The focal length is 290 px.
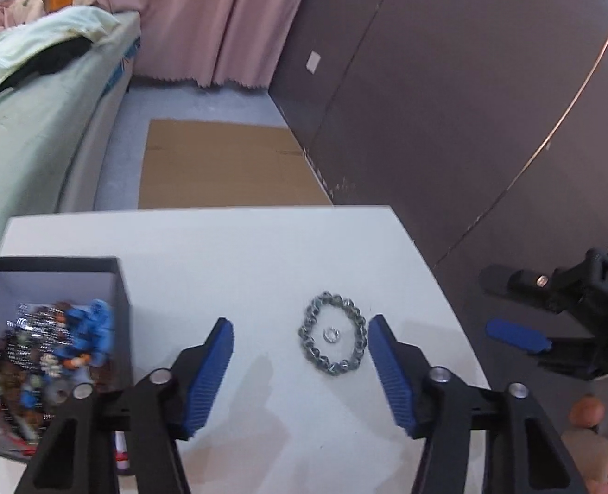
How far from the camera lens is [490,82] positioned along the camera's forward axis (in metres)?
0.483

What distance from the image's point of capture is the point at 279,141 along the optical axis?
125.9 centimetres

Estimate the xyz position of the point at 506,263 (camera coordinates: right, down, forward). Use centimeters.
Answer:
(44.9, 3.7, 51.6)

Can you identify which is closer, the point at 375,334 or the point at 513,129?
the point at 375,334

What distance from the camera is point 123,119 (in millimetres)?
1006

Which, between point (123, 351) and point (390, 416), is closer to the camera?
point (123, 351)

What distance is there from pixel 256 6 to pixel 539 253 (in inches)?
61.03

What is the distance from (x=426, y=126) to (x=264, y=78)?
45.55 inches

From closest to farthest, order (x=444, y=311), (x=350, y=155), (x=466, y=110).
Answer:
(x=444, y=311)
(x=466, y=110)
(x=350, y=155)

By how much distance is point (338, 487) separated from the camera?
14.5 centimetres

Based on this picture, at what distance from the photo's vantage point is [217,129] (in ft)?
3.816

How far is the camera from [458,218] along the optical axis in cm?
62.7

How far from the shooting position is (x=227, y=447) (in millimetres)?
144

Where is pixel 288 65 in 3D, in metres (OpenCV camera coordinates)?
(-0.083, -0.990, 1.329)

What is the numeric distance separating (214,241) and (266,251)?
4.7 centimetres

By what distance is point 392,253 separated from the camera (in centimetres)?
31.2

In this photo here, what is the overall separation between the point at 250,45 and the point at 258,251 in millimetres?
1472
